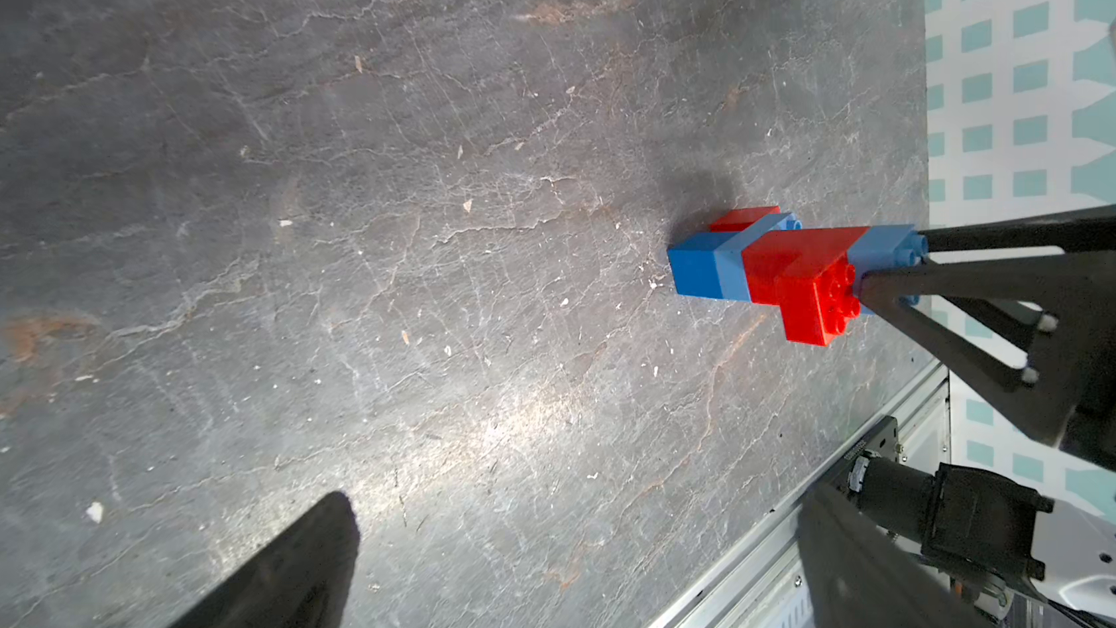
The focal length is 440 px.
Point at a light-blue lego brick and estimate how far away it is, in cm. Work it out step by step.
Location: (893, 245)
Edge pixels: (855, 267), (917, 232)
Span in the image = sqrt((917 - 855)**2 + (267 - 232)**2) = 71 px
Real span ~ 3.5 cm
Depth = focal length * real span / span in the image = 440 * 3.5 / 71 = 21.7 cm
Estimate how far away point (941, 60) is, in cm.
60.8
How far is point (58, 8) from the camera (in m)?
0.138
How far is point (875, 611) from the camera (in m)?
0.070
